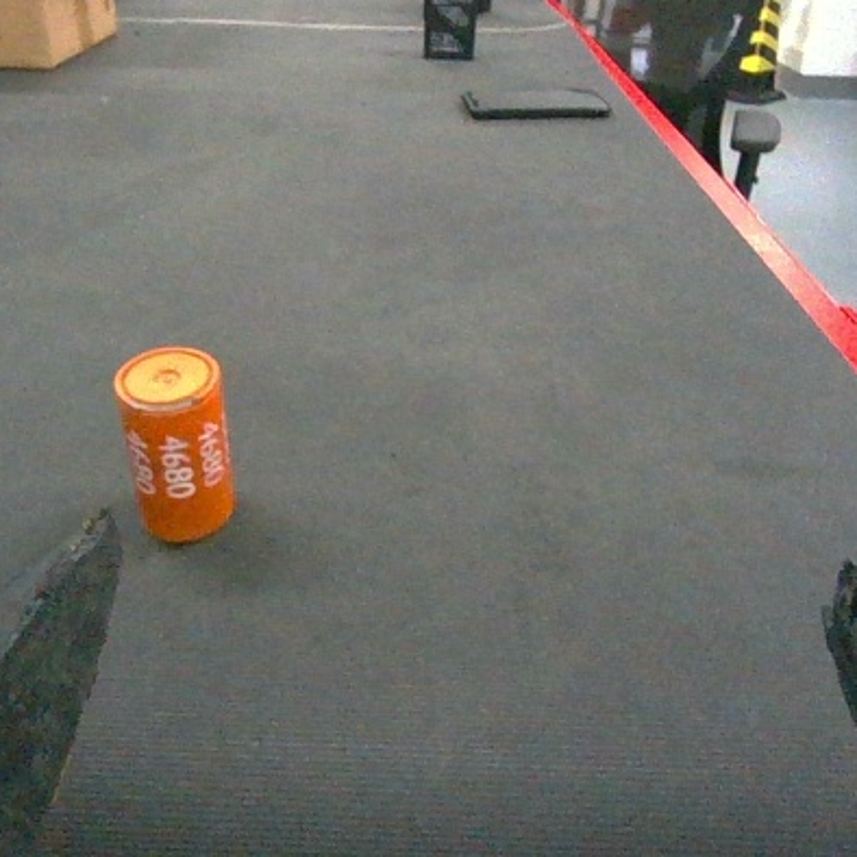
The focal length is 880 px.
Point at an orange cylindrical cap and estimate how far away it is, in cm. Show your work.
Location: (166, 388)
Edges: (164, 349), (185, 539)
Span in pixels = sqrt((185 - 164)**2 + (539 - 349)**2) = 191 px
Physical span ~ 8.8 cm
Depth = focal length * physical span / span in pixels = 880 * 8.8 / 191 = 40.5 cm
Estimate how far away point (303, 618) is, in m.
0.37
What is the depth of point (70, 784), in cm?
31.2
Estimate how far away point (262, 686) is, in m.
0.34
